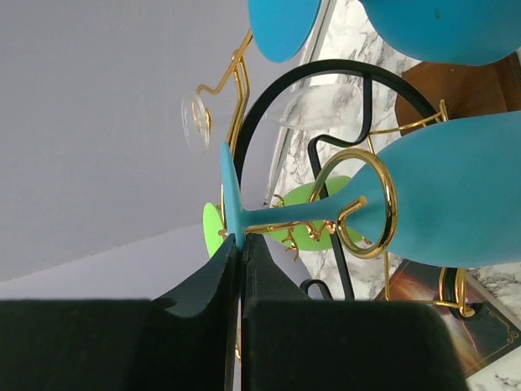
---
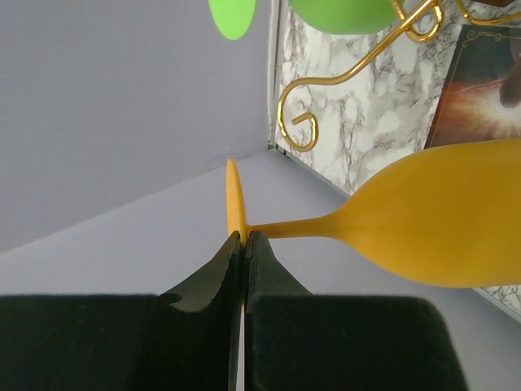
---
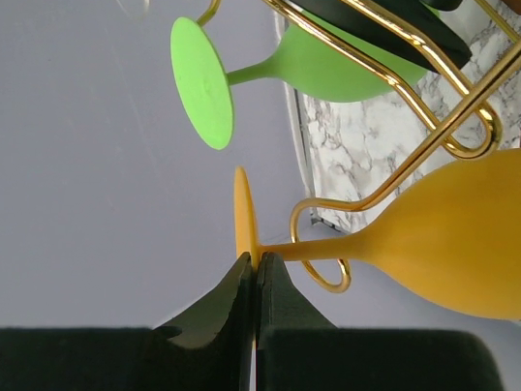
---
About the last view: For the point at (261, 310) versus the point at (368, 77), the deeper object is the point at (368, 77).
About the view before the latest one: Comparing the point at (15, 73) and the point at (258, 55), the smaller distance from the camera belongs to the point at (15, 73).
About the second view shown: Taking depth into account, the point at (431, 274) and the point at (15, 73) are 535 millimetres apart.
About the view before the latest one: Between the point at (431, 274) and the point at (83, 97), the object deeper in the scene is the point at (83, 97).
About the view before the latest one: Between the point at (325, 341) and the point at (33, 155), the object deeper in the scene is the point at (33, 155).
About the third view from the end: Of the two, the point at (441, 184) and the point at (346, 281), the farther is the point at (346, 281).
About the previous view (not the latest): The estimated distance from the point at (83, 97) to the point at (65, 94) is 25 millimetres.
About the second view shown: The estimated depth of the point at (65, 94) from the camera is 472 millimetres.
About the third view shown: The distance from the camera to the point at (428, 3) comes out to 147 millimetres.
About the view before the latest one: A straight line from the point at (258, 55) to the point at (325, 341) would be 682 millimetres long.
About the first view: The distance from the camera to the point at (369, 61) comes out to 451 millimetres.
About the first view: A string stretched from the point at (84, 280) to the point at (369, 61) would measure 658 millimetres.
